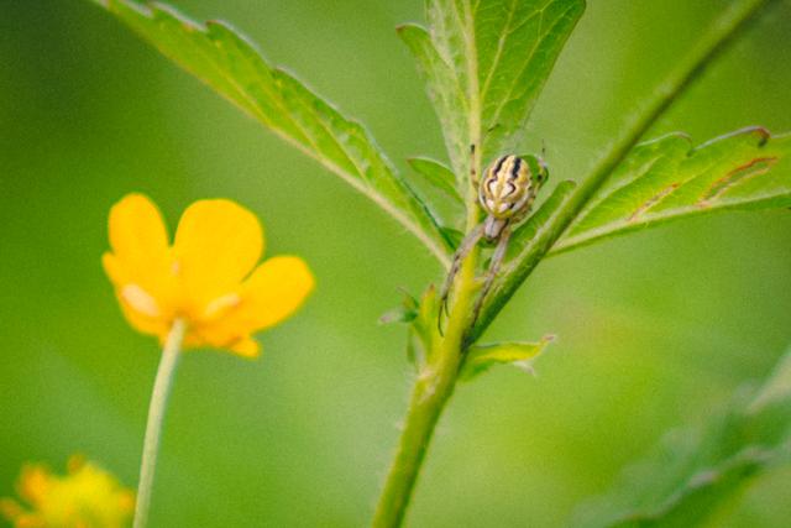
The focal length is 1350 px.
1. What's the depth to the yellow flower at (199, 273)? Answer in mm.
132 mm
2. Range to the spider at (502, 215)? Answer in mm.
116 mm
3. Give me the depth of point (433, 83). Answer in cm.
12.1 cm
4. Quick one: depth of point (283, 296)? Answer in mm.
131 mm
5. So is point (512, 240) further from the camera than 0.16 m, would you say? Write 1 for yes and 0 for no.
0
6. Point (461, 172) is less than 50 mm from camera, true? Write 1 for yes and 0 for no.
0
